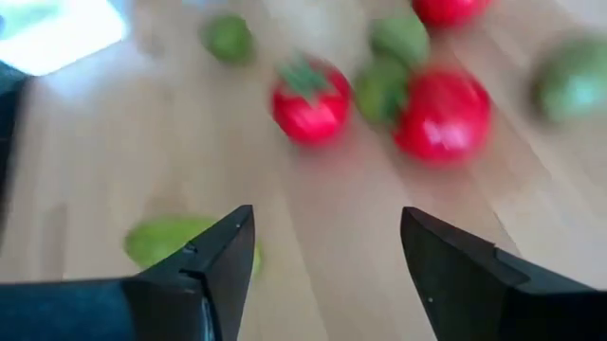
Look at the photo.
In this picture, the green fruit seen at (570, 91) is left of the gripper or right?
right
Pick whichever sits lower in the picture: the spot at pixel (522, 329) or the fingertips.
the spot at pixel (522, 329)
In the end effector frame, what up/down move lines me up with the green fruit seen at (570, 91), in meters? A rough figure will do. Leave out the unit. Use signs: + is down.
-0.03
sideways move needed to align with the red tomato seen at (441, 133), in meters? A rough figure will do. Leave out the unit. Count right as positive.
+0.08
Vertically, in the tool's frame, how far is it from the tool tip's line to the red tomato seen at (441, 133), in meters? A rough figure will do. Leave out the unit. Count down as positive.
-0.01
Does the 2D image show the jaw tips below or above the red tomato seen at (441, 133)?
below
